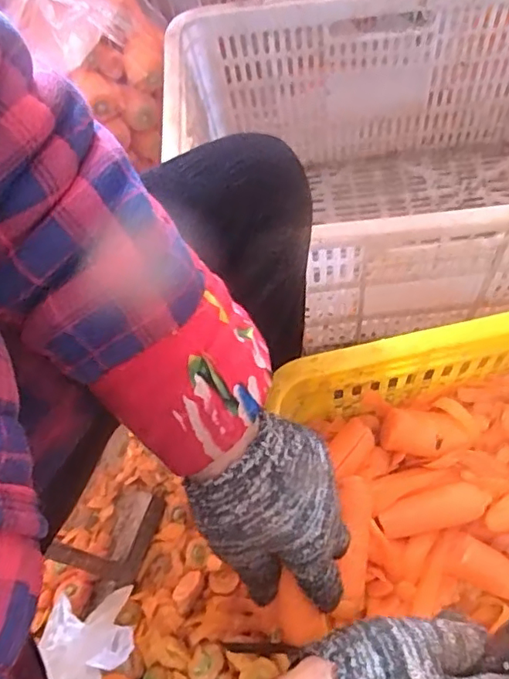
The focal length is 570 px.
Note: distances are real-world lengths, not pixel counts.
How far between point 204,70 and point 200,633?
0.672m

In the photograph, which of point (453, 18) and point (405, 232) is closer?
point (405, 232)

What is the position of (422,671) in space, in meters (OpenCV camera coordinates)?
(0.088, 0.171, 0.296)

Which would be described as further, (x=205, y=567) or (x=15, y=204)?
(x=205, y=567)

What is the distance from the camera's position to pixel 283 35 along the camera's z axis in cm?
69.9

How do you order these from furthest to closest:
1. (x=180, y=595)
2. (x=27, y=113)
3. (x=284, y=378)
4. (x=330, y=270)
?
(x=180, y=595)
(x=330, y=270)
(x=284, y=378)
(x=27, y=113)

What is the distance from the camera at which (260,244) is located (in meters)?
0.373

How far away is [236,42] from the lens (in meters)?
0.706

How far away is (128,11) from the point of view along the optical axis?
0.682 metres

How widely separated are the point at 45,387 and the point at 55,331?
0.053 m

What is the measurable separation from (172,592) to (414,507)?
1.055ft

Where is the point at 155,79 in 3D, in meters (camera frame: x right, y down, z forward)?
(-0.118, -0.316, 0.680)

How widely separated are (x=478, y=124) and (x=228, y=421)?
76.0 centimetres

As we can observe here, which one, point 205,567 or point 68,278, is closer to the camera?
point 68,278

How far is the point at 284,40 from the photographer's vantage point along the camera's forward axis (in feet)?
2.311

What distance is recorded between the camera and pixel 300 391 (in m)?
0.469

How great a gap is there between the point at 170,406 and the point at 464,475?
320 mm

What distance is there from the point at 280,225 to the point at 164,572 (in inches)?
18.88

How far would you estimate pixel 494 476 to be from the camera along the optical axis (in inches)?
19.51

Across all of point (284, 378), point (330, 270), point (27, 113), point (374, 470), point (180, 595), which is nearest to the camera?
point (27, 113)

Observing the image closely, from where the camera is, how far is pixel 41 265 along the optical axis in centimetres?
27.3

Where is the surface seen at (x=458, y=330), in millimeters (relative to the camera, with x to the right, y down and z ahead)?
(164, -8, 442)

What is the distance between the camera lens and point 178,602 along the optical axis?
2.125ft
